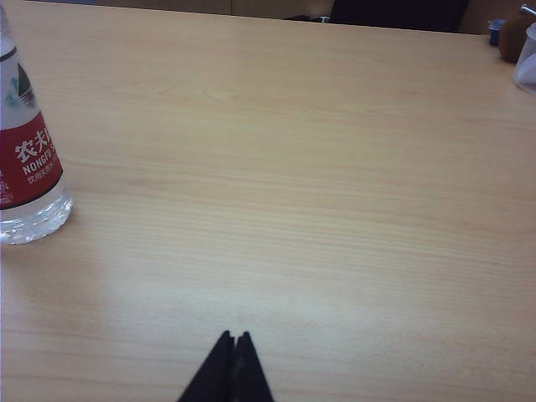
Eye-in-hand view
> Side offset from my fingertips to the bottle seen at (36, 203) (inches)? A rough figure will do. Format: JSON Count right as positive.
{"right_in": -6}
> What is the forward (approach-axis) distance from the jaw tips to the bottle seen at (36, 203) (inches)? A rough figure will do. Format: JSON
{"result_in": 6}
